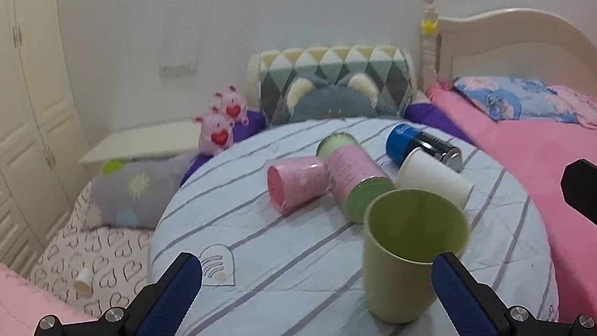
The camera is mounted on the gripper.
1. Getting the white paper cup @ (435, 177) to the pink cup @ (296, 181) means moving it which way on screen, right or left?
Left.
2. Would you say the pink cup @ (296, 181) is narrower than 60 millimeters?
No.
